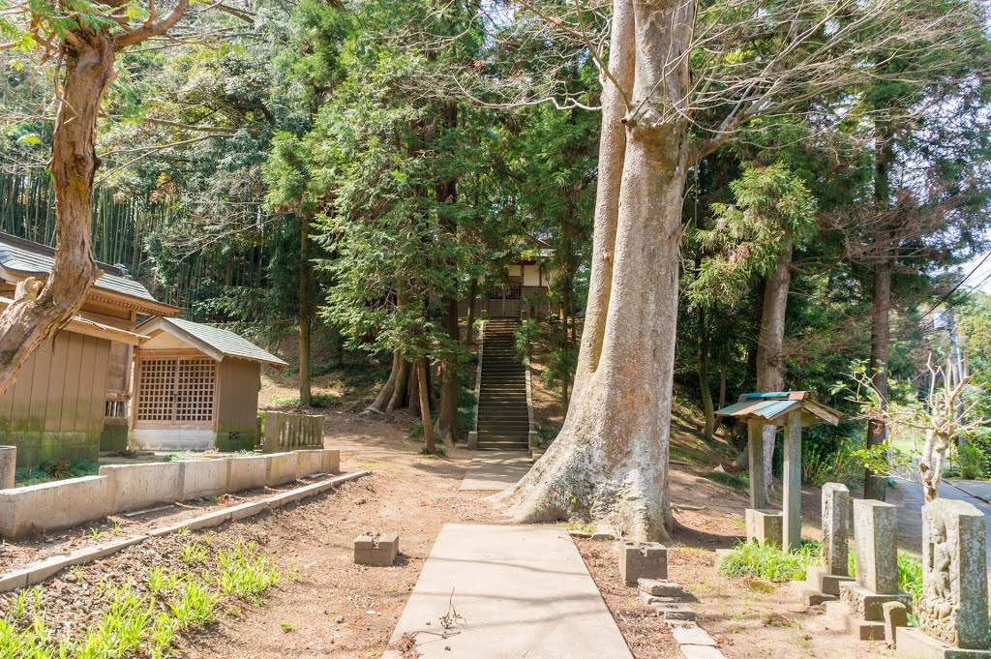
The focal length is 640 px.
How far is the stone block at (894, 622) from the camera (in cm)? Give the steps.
Endpoints: (892, 601), (894, 648)
Real size ≈ 33.6 cm
Size in the image = sqrt((894 - 892)^2 + (648 - 601)^2) = 47 px
Distance from the camera = focal length * real size / size in the image = 640 * 33.6 / 47 = 457.5 cm
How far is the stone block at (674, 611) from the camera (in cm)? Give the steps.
Endpoints: (653, 610), (695, 612)
Real size ≈ 31.1 cm
Size in the image = sqrt((695 - 653)^2 + (612 - 610)^2) = 42 px
Distance from the camera = focal length * real size / size in the image = 640 * 31.1 / 42 = 473.9 cm
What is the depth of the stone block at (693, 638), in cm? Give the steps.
Endpoints: (672, 635), (711, 637)
Real size ≈ 26.1 cm
Size in the image = sqrt((711 - 672)^2 + (637 - 635)^2) = 39 px
Distance from the camera = focal length * real size / size in the image = 640 * 26.1 / 39 = 428.3 cm
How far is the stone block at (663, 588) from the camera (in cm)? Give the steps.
Endpoints: (637, 586), (683, 589)
Real size ≈ 37.2 cm
Size in the image = sqrt((683 - 637)^2 + (589 - 586)^2) = 46 px
Distance from the camera = focal length * real size / size in the image = 640 * 37.2 / 46 = 517.6 cm
